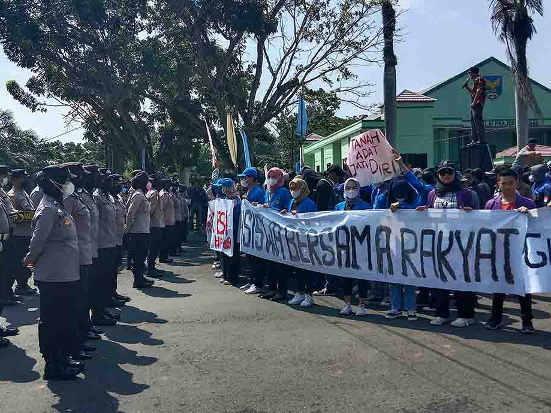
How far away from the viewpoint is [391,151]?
778 cm

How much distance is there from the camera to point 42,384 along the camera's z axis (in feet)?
17.7

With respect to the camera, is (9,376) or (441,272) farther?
(441,272)

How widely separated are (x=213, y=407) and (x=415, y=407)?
1585mm

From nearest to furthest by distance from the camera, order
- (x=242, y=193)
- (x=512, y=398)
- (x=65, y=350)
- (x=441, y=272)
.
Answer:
(x=512, y=398)
(x=65, y=350)
(x=441, y=272)
(x=242, y=193)

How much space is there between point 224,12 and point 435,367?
21772 millimetres

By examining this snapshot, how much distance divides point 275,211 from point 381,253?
2244 millimetres

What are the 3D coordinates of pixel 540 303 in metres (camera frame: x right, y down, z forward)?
(3.85, 1.41, 8.69)

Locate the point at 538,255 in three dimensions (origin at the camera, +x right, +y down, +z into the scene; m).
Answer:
(2.98, 0.56, 6.78)

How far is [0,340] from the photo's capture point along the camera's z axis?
6.75 metres

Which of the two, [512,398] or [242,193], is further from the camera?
[242,193]

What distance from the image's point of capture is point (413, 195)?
26.0ft

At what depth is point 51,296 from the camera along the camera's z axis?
5.56 meters

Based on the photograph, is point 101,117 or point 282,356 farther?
point 101,117

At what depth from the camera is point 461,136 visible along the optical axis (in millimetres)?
32482

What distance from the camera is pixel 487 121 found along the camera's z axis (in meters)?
36.4

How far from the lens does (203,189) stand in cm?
2248

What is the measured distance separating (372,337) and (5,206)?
19.1 ft

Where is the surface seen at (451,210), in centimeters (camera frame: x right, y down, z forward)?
(218, 4, 737)

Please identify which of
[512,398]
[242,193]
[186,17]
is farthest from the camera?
[186,17]

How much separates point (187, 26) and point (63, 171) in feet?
67.7

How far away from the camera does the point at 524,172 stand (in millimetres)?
10765

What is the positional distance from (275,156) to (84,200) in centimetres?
4528
